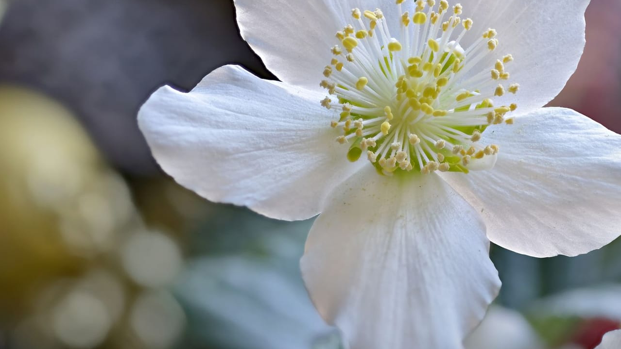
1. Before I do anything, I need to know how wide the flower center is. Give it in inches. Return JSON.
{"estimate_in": 1.0}
